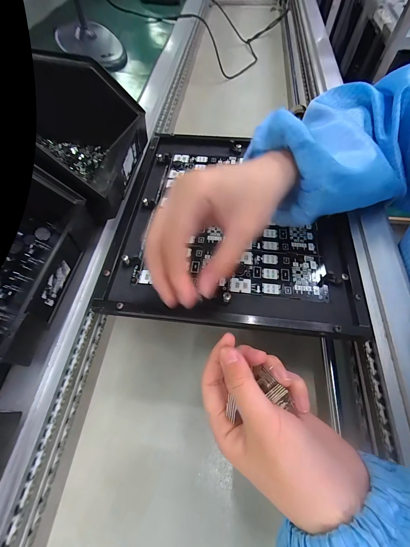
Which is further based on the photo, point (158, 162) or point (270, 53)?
point (270, 53)

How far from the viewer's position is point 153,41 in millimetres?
739

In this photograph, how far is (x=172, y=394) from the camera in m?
0.30

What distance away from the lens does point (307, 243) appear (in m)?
0.28

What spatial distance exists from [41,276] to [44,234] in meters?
0.08

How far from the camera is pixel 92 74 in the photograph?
0.860 ft

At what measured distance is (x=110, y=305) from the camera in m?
0.24

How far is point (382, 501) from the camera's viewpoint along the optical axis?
0.382 feet

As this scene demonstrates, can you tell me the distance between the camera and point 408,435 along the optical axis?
18.5 centimetres

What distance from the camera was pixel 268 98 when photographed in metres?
0.71

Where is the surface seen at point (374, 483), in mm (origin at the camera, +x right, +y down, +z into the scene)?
(89, 110, 126)

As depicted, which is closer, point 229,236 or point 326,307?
point 229,236

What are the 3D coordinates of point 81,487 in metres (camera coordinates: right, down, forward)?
(-0.126, 0.219, 0.245)

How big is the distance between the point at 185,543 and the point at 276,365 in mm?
218

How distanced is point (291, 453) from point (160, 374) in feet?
0.69

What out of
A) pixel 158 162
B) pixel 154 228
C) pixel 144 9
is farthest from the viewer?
pixel 144 9

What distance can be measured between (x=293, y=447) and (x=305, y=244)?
0.21 metres

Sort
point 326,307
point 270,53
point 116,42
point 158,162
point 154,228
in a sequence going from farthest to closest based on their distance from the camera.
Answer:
point 270,53
point 116,42
point 158,162
point 326,307
point 154,228

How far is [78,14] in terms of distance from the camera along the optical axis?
48.3cm

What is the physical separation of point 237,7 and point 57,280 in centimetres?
158.5

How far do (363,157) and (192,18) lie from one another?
0.75m

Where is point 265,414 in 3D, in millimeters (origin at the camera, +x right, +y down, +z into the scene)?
(35, 82, 140)

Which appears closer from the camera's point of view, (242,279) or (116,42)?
(242,279)
